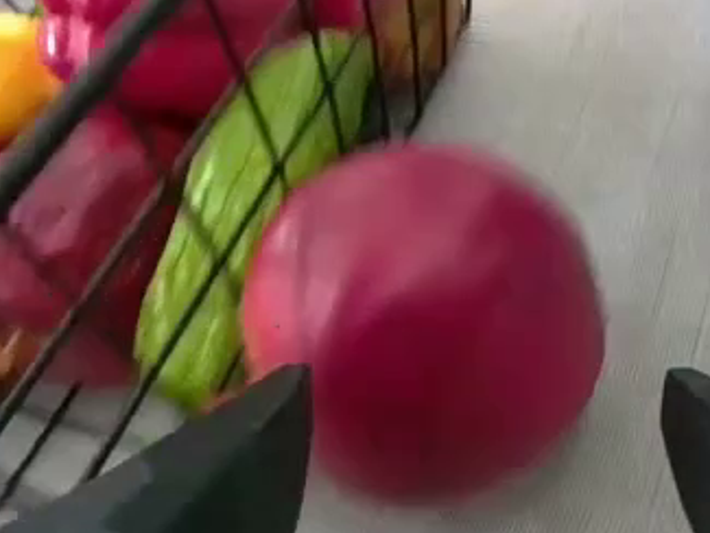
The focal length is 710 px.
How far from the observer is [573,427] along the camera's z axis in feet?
0.585

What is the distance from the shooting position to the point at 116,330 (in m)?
0.208

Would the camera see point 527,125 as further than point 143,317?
Yes

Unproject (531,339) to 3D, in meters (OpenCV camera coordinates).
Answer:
(0.036, 0.015, 0.141)

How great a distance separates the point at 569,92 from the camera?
0.827ft

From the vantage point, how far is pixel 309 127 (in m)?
0.204

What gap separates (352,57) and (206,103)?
0.047 m

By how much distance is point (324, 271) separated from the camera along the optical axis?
143 mm

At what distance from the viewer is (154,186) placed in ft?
0.682

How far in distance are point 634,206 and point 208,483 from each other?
17.9 centimetres

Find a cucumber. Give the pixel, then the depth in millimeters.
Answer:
(228, 202), 198 millimeters

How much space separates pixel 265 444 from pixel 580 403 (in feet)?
0.315

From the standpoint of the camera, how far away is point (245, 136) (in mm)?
205

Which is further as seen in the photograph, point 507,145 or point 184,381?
point 507,145

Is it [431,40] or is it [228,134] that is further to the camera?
[431,40]

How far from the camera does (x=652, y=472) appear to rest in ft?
0.539

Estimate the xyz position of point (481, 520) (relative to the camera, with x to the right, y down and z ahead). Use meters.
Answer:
(0.032, 0.063, 0.173)

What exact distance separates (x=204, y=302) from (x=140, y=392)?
3.2cm
